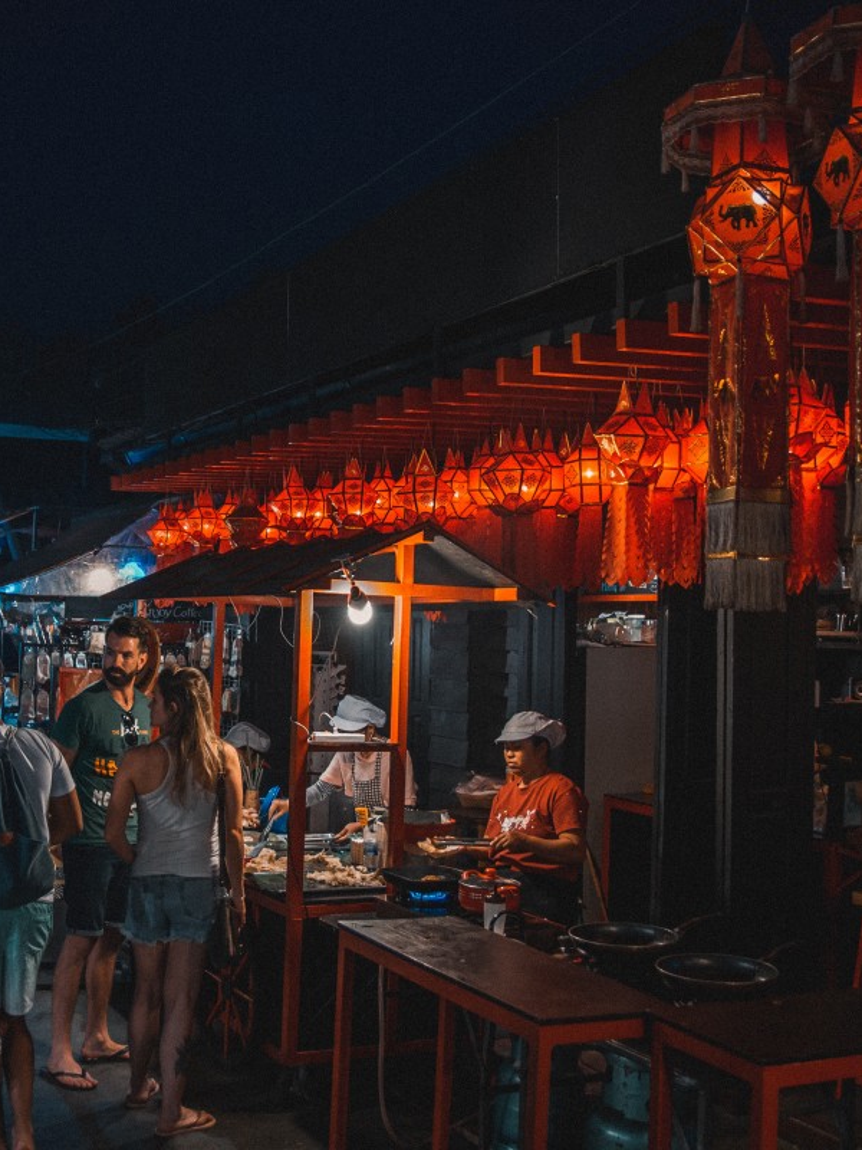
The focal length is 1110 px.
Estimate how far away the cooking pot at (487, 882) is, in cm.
640.6
